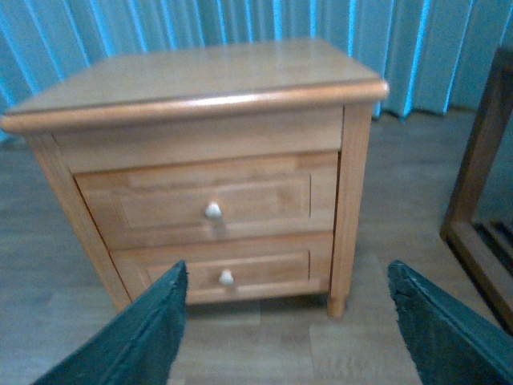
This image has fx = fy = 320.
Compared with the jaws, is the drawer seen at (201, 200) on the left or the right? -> left
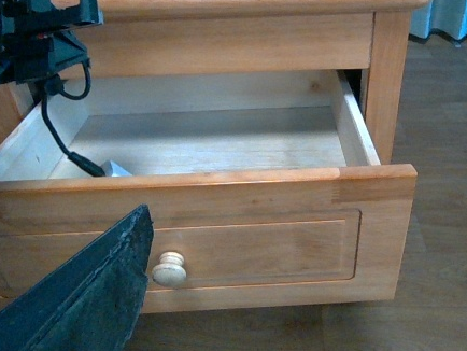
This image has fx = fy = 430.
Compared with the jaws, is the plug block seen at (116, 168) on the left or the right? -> left
